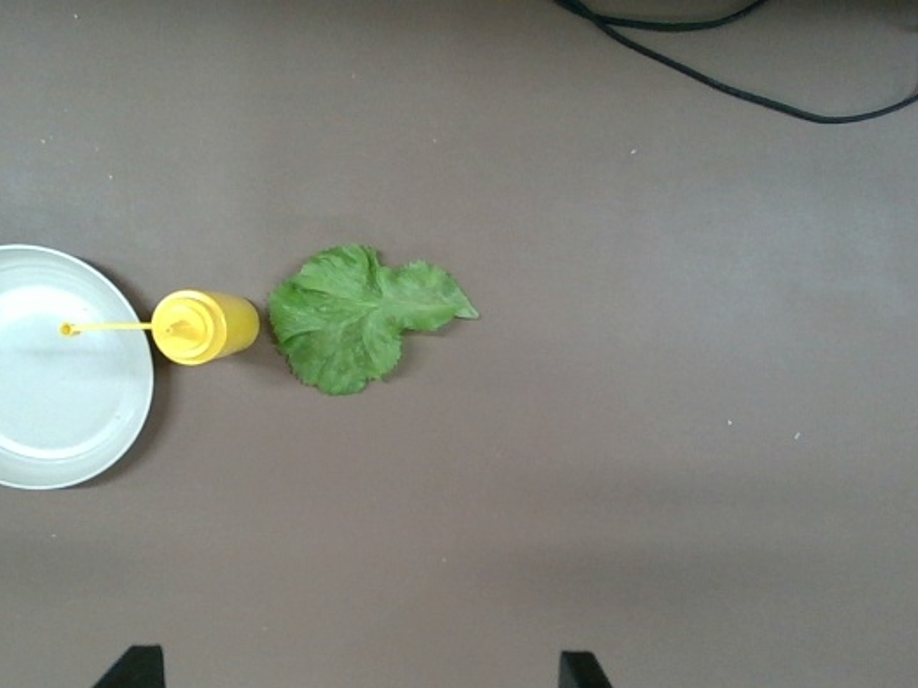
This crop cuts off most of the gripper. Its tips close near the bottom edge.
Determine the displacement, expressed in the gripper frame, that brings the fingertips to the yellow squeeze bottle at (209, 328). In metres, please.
left by 0.113, up by 0.087 and forward by 0.270
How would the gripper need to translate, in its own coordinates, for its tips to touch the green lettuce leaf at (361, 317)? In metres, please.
left by 0.027, up by 0.098 and forward by 0.407
